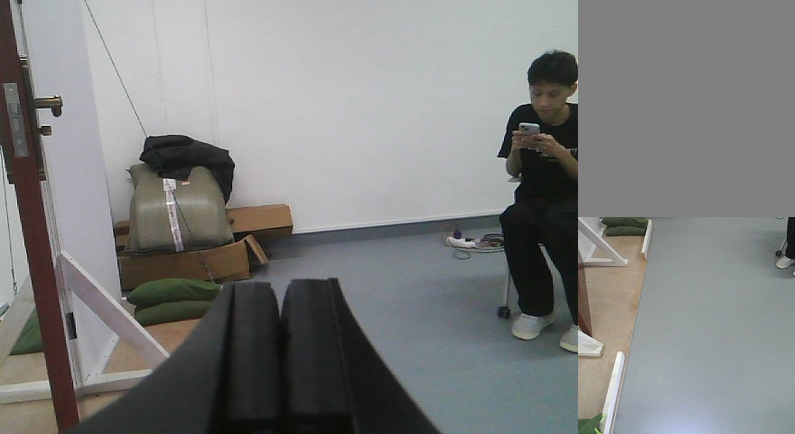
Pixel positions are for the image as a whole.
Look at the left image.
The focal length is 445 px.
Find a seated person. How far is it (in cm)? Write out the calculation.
Position in the image: (542, 181)
Edge pixels: (538, 58), (538, 336)
Span in pixels = 336 − 58 = 278 px
Actual span ≈ 116.5 cm
Distance = focal length × actual span ÷ span in pixels = 445 × 116.5 ÷ 278 = 186.5 cm
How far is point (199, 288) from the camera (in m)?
2.288
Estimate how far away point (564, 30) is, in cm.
331.4
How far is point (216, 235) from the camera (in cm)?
270.0
